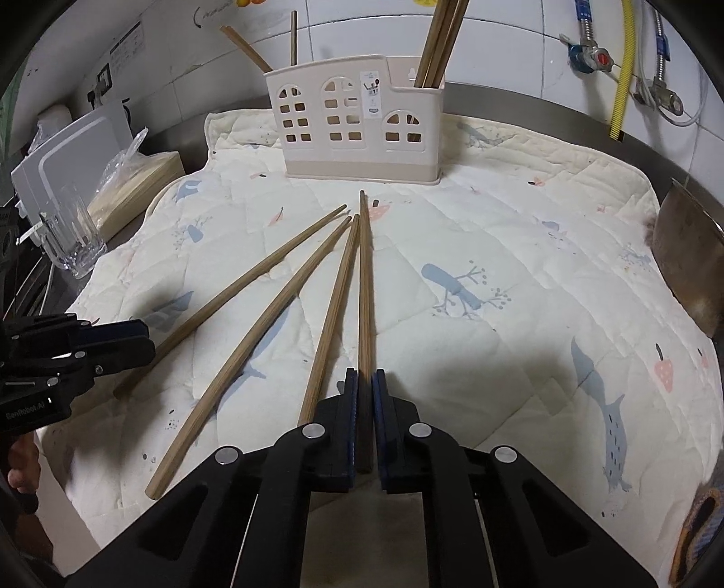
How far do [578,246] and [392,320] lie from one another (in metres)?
0.193

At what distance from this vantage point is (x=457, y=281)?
0.560ft

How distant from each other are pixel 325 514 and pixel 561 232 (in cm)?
28.0

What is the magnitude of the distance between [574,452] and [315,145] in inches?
13.64

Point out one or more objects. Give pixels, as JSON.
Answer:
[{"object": "metal bowl", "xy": [688, 263]}, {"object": "glass mug", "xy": [73, 244]}, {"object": "yellow hose", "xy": [626, 68]}, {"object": "wrapped wooden block", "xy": [131, 190]}, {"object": "white box", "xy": [68, 158]}]

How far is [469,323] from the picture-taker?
0.485ft

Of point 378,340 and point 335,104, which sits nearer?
point 378,340

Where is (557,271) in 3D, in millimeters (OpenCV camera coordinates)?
(147, -27, 171)

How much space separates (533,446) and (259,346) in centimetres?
15.0

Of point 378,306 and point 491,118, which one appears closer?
point 378,306

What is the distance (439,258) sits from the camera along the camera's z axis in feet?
0.614

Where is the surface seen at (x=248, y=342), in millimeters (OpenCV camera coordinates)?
(-64, 19, 147)

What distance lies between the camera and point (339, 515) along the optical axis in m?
0.088

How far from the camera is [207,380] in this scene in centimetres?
13.6

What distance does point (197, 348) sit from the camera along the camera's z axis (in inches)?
5.97

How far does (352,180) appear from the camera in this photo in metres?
0.289

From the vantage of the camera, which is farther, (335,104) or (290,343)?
(335,104)

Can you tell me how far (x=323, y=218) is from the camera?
0.745 ft
